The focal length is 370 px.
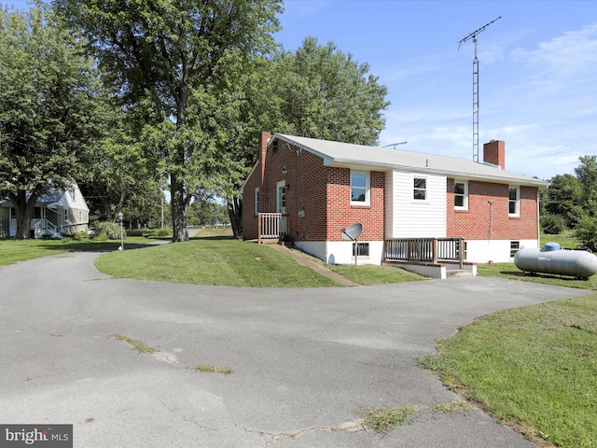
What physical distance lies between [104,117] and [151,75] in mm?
11512

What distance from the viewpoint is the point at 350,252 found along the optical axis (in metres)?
15.5

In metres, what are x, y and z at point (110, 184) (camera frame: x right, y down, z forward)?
(-17.91, -3.78, 35.06)

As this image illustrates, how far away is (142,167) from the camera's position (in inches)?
823

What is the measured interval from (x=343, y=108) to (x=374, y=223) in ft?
70.4

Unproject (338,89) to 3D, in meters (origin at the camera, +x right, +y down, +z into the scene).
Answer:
(3.81, -12.97, 35.41)

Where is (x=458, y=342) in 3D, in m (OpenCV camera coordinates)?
(2.40, 1.77, 5.53)

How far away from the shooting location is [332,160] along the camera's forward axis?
572 inches

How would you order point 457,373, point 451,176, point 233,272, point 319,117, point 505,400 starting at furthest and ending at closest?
point 319,117 → point 451,176 → point 233,272 → point 457,373 → point 505,400

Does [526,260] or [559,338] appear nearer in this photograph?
[559,338]

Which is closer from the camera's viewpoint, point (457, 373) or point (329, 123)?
point (457, 373)

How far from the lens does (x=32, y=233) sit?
36.5m

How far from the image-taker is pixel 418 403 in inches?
141

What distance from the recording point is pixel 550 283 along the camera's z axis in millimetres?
12297

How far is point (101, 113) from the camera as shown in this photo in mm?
32531

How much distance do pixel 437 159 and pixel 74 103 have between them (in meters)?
29.8

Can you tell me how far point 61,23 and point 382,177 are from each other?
71.3 ft

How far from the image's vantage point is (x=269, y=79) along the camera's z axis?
3075 cm

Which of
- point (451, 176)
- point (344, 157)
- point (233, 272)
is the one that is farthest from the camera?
point (451, 176)

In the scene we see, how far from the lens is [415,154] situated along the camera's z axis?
2156 centimetres

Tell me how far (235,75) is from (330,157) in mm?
12773

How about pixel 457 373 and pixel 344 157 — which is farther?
pixel 344 157

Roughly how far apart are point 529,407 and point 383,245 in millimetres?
13140
